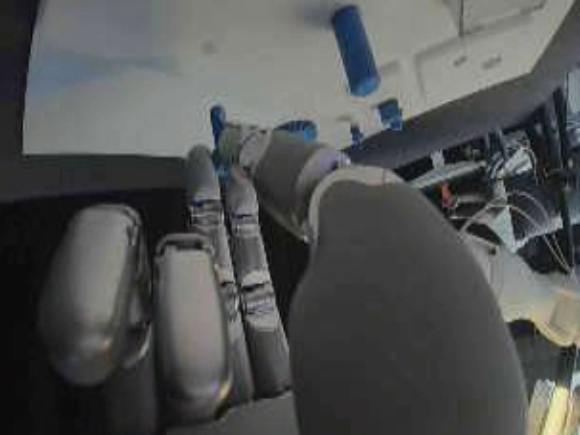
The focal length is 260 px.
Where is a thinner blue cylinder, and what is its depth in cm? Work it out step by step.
Location: (353, 45)
Edge pixels: (344, 8), (367, 94)
Span in pixels = √((367 − 344)² + (94 − 8)²) = 89 px
Real span ≈ 4.1 cm
Depth = focal length × real span / span in pixels = 260 × 4.1 / 89 = 12.0 cm
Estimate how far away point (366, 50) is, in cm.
11.2
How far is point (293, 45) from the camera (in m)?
0.144
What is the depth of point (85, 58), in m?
0.087
